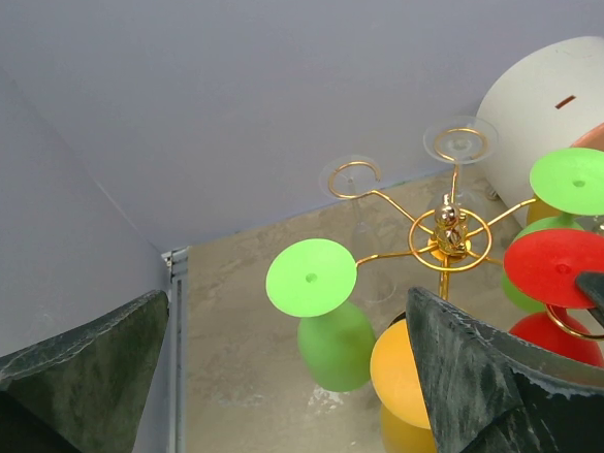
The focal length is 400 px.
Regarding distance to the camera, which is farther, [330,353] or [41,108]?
[41,108]

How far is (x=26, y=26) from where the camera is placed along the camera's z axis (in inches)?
19.28

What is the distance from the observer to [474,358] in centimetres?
8.9

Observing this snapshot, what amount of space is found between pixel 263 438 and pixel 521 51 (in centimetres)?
70.5

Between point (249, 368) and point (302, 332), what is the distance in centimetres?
26.5

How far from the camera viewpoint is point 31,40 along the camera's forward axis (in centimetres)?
50.1

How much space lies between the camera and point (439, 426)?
0.113 m

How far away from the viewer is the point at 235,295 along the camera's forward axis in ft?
2.316

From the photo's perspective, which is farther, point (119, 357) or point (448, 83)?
point (448, 83)

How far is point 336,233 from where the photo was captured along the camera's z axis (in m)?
0.738

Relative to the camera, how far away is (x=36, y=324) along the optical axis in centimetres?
44.1

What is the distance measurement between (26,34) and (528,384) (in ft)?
2.063

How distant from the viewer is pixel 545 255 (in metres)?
0.279

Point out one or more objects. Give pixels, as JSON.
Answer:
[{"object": "wine glass rack", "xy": [449, 236]}]

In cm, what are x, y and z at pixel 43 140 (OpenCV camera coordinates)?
(-35.7, -11.8, 55.5)

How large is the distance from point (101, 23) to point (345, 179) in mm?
376

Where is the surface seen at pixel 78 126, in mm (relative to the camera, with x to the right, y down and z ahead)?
(-329, -148, 593)
